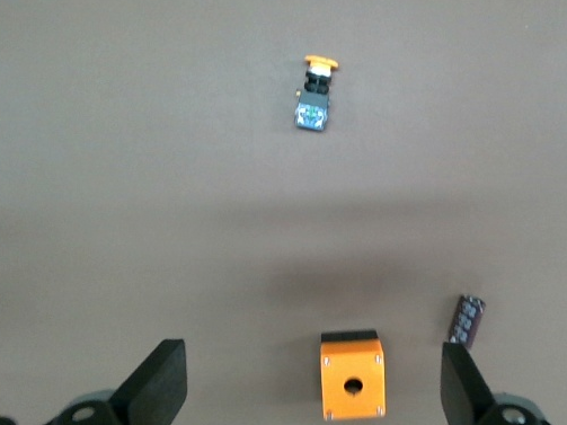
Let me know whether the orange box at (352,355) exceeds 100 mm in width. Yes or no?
No.
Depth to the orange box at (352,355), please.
19.6 in.
